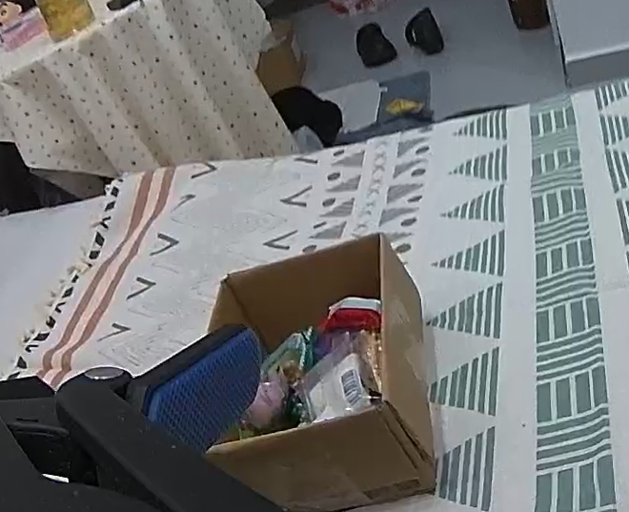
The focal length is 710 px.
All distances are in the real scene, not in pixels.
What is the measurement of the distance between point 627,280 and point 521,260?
113mm

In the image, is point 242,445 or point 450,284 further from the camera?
point 450,284

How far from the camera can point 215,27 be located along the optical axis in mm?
1209

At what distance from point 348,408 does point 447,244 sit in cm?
29.3

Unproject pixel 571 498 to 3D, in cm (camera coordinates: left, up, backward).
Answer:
(-16.0, -16.5, -43.0)

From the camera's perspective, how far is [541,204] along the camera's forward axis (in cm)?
69.5

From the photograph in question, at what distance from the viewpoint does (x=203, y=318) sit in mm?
785

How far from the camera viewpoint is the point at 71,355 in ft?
2.760

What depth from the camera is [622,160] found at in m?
0.687

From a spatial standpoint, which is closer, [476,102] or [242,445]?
[242,445]

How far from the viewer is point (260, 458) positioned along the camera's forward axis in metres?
0.458

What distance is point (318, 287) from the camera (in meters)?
0.619

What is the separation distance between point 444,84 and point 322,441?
1.778m

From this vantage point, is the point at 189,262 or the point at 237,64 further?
the point at 237,64

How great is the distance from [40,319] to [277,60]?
5.435ft

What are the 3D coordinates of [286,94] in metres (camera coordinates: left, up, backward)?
(0.089, 0.465, -2.050)

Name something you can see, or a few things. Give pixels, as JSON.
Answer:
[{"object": "brown cardboard box", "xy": [404, 308]}]

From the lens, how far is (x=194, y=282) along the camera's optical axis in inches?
34.16
